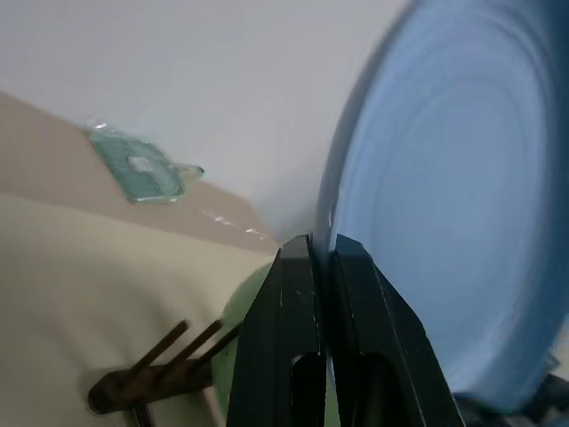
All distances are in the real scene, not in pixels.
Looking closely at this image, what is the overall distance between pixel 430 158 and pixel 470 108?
0.030 m

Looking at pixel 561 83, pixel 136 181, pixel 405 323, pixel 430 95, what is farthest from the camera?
pixel 136 181

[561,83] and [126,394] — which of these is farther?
[126,394]

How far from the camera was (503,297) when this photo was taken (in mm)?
191

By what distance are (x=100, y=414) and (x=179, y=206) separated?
1.263ft

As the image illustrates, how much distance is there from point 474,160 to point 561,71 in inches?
2.65

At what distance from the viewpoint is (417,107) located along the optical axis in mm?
122

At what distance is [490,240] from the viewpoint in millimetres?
174

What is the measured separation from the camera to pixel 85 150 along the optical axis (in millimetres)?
500

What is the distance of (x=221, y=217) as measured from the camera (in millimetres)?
705

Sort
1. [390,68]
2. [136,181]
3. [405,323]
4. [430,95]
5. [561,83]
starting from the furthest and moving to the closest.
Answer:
[136,181] → [561,83] → [430,95] → [390,68] → [405,323]

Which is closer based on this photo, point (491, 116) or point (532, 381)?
point (491, 116)

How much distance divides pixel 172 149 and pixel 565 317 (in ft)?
2.139

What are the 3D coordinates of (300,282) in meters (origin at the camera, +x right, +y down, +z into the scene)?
(0.003, 0.014, 0.072)

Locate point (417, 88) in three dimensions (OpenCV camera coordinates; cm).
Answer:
(4.6, -4.3, 11.9)

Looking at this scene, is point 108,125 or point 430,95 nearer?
point 430,95

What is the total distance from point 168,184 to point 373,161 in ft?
1.704

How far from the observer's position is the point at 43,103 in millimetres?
494

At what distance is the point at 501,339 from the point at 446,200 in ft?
0.339

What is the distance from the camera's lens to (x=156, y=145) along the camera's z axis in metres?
0.660

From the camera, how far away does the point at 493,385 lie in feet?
0.608

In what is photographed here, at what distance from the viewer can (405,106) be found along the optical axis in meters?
0.118

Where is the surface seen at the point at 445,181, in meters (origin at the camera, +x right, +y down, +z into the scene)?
(0.066, -0.014, 0.142)
